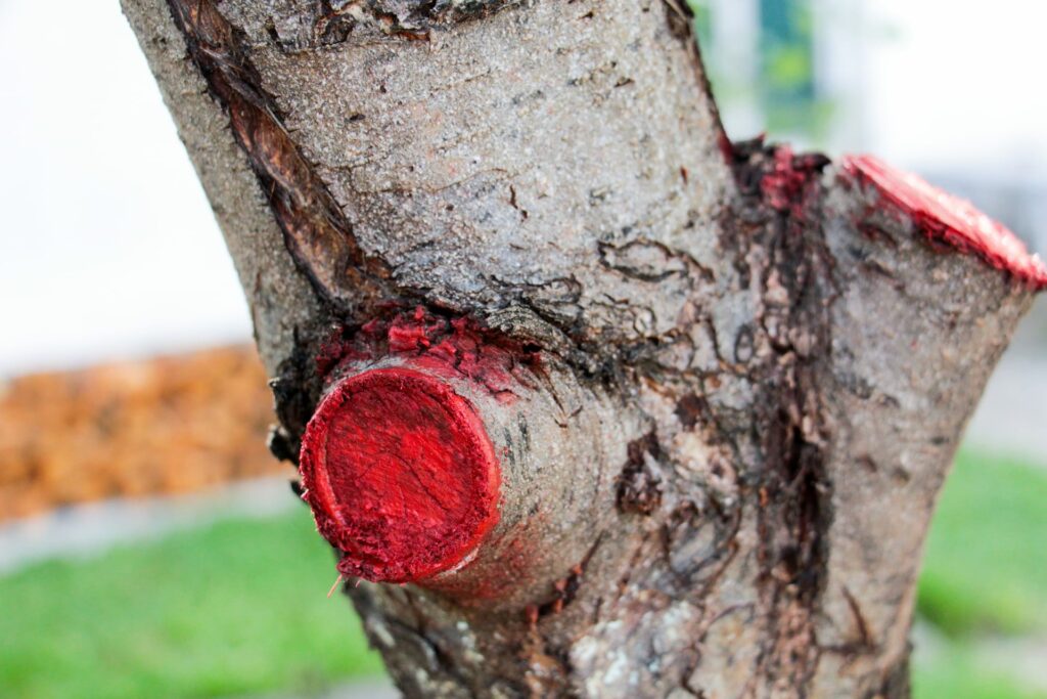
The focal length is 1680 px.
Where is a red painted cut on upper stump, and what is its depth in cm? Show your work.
Pixel: (399, 475)
Edge pixels: (365, 373), (430, 575)
Size in pixels = sqrt((430 - 365)^2 + (575 - 373)^2) = 212 px
Physical size: about 5.0 cm
Distance = focal length * physical size / size in pixels = 1680 * 5.0 / 212 = 39.6 cm
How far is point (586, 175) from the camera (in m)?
0.426
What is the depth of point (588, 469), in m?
0.429
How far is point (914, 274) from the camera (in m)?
0.459
